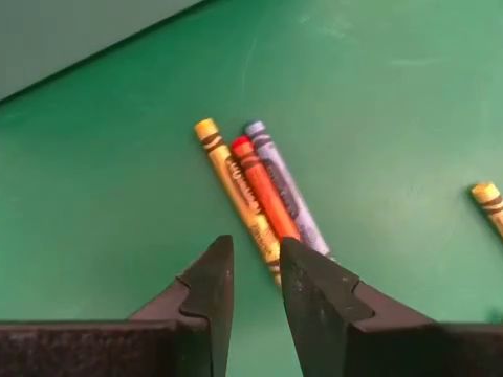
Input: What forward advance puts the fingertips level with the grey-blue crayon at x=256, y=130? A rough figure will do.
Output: about 5 cm
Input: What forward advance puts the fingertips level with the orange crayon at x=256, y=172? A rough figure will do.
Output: about 4 cm
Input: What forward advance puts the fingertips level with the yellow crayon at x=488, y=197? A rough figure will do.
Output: about 4 cm
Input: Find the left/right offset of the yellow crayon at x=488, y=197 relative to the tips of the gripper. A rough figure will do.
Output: right 10 cm
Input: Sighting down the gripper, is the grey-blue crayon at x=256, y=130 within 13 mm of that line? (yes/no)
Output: no
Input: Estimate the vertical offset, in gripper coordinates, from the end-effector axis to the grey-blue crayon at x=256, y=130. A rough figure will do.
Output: up 3 cm
